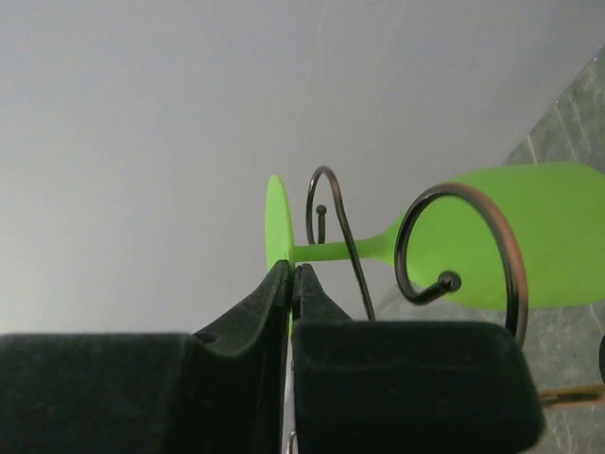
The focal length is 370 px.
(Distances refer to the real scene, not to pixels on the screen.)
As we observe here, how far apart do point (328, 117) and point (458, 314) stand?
386 millimetres

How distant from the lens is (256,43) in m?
0.308

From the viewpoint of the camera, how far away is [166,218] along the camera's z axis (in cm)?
46.4

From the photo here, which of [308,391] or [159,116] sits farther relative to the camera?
[159,116]

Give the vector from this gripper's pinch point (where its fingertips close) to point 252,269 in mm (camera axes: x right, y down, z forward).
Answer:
(-89, 55, 453)

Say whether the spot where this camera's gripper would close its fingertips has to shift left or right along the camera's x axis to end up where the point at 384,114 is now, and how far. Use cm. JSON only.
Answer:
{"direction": "right", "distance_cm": 8.3}

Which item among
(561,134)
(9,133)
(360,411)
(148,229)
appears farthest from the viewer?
(148,229)

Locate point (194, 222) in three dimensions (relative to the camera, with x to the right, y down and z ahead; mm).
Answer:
(-149, -2, 480)

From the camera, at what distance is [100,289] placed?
1.857 feet

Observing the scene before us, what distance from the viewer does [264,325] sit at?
8.2cm

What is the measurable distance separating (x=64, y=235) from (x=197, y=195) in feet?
0.571

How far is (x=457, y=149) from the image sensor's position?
46.5 centimetres

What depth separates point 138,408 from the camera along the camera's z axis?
0.030 m

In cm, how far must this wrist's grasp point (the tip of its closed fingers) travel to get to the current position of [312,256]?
1.5

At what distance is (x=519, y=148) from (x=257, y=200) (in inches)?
13.36

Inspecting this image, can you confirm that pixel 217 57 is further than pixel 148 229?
No

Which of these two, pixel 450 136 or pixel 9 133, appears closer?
pixel 9 133

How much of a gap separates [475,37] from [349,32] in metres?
0.124

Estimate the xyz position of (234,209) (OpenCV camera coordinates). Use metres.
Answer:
(-0.095, -0.019, 0.475)

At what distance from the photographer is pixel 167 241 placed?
1.645ft

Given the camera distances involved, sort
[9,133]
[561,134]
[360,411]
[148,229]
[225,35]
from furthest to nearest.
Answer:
1. [148,229]
2. [561,134]
3. [9,133]
4. [225,35]
5. [360,411]

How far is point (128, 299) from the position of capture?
0.604 metres

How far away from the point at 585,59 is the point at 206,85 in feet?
1.269

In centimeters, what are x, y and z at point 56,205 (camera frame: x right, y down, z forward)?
(-28.2, -2.1, 41.0)

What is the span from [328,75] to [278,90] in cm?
4.9

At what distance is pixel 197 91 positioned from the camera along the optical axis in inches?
13.06

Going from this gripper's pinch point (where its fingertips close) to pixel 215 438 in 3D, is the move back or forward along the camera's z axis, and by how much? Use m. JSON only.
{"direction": "back", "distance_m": 0.104}
